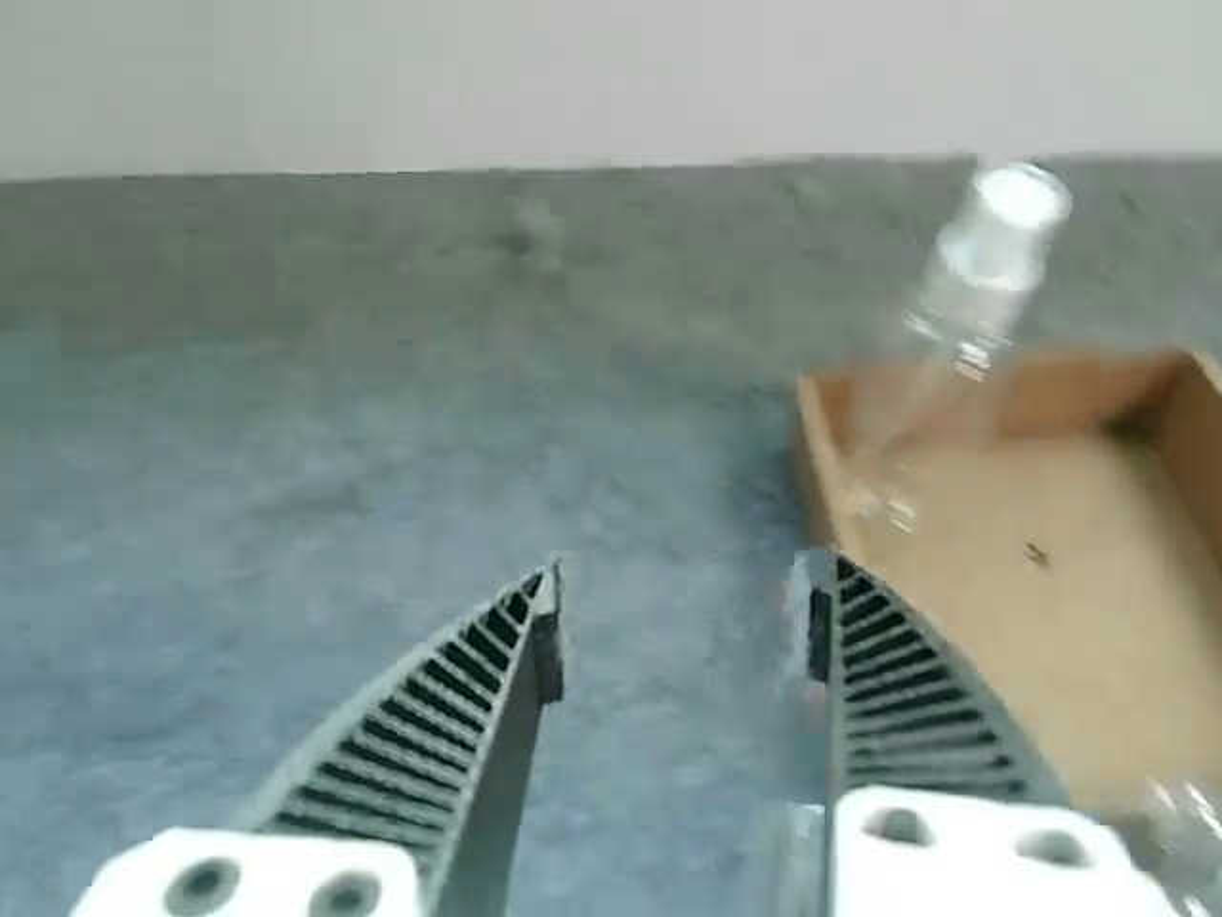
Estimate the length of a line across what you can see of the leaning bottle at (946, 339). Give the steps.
Actual span ≈ 3.4 cm
Endpoints: (894, 313), (1001, 368)
Span in pixels = sqrt((1001 - 894)^2 + (368 - 313)^2) = 120 px
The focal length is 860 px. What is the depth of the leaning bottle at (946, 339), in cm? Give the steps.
Distance from the camera = focal length * actual span / span in pixels = 860 * 3.4 / 120 = 24.4 cm
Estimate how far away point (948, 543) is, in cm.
31.4
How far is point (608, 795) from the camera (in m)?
0.26
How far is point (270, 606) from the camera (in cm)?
29.9
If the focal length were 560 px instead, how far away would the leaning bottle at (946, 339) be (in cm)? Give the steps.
Distance from the camera = focal length * actual span / span in pixels = 560 * 3.4 / 120 = 15.9 cm
